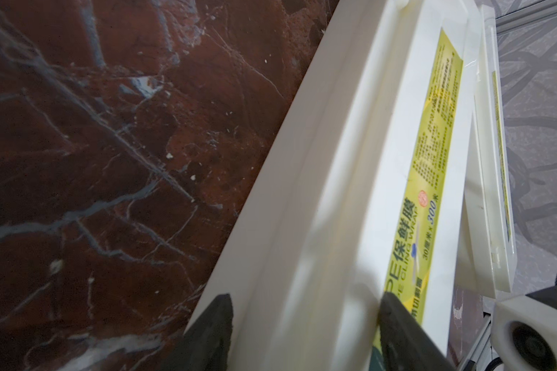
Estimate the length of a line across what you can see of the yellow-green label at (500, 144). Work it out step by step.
Physical span: about 21.1 cm
Edges: (493, 71), (510, 238)
Span in pixels = sqrt((510 - 493)^2 + (238 - 71)^2) = 168 px
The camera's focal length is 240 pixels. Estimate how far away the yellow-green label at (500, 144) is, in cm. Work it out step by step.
Distance = focal length * physical span / span in pixels = 240 * 21.1 / 168 = 30.1 cm
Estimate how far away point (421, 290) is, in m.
0.113
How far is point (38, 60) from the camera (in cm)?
9.1
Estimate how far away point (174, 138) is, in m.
0.124
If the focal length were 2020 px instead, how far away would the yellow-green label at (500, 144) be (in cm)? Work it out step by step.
Distance = focal length * physical span / span in pixels = 2020 * 21.1 / 168 = 253.7 cm
